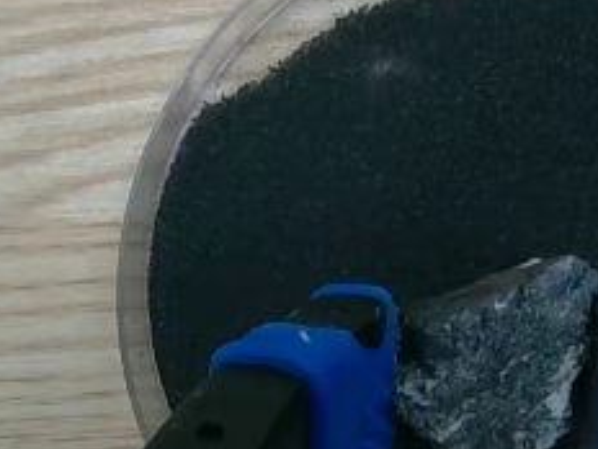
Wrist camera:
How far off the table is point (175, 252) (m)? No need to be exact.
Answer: It's 0.00m up.
